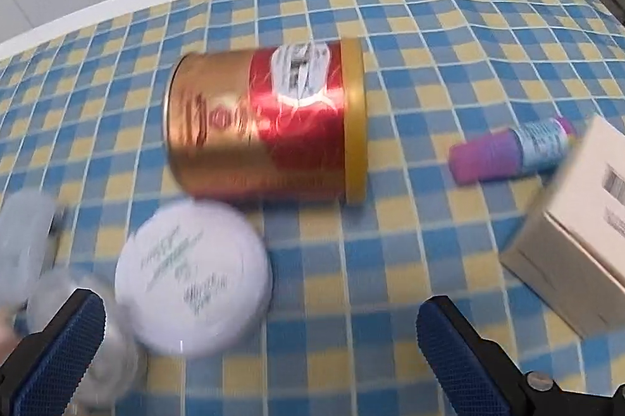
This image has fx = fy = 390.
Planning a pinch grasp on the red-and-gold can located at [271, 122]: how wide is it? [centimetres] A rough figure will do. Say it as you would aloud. Six centimetres
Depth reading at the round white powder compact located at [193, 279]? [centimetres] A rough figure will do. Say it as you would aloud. Thirteen centimetres
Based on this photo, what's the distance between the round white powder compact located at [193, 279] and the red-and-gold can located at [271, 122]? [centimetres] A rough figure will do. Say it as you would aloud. Six centimetres
